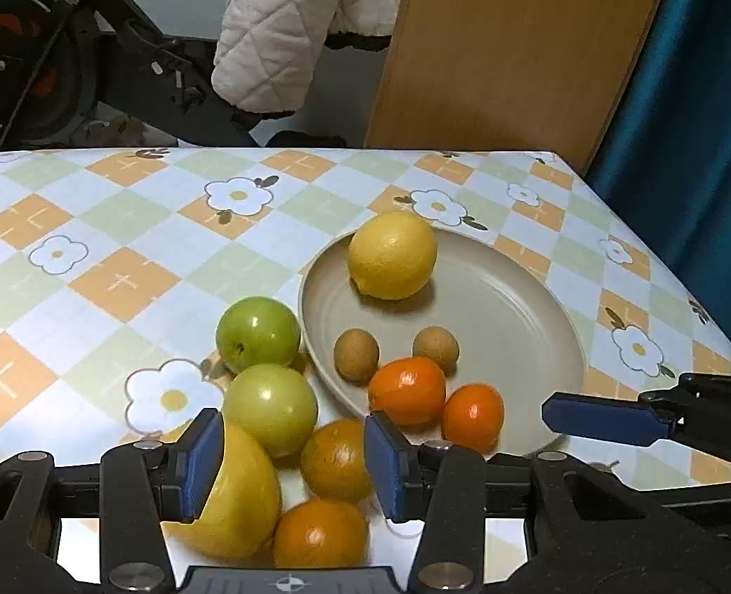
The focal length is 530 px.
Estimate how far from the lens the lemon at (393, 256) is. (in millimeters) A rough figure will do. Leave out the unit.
337

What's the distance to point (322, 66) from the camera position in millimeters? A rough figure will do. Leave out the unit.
1200

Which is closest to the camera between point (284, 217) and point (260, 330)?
point (260, 330)

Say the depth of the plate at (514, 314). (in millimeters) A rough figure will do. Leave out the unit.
383

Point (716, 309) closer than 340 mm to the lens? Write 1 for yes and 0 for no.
0

